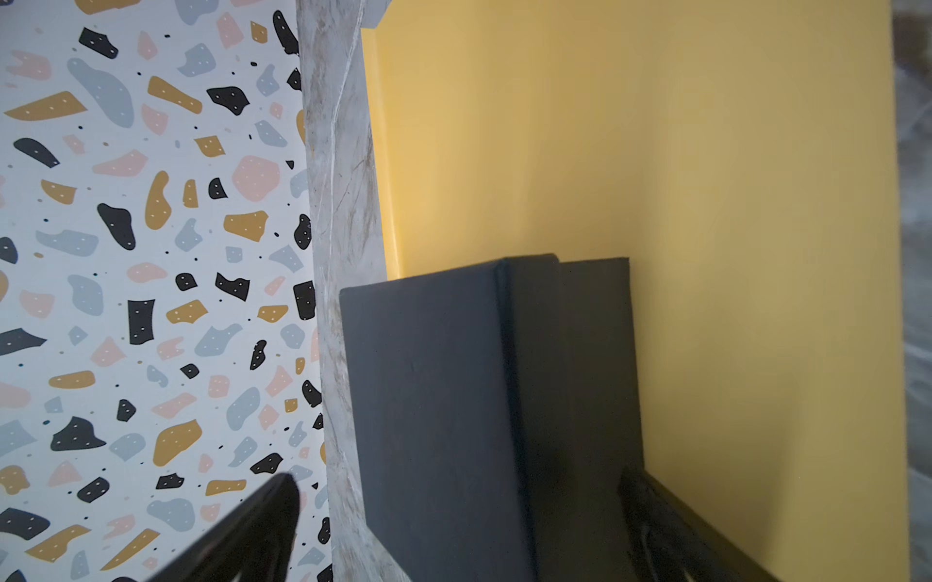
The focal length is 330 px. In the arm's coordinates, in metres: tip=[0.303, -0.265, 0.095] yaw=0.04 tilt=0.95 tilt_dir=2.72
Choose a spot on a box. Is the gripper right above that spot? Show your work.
Box: pixel (428, 402)
Where the gripper would land: (473, 480)
Gap right in the picture ≈ -0.022 m
Gap up in the picture ≈ 0.016 m
Picture right, in the arm's axes = (cos(yaw), sin(yaw)) = (cos(0.04), sin(0.04)) = (0.999, 0.040)
Picture up, in the arm's axes = (-sin(yaw), cos(yaw)) = (-0.040, 0.999)
Move = gap right · picture right + gap up · picture up = -0.022 · (0.999, 0.040) + 0.016 · (-0.040, 0.999) = (-0.023, 0.015) m
Goal = tip + move = (0.303, -0.265) + (-0.023, 0.015) = (0.280, -0.250) m
Length of the move = √((-0.023)² + 0.015²) = 0.027 m
Lined up (within 0.02 m)? 0.027 ≥ 0.02, so no
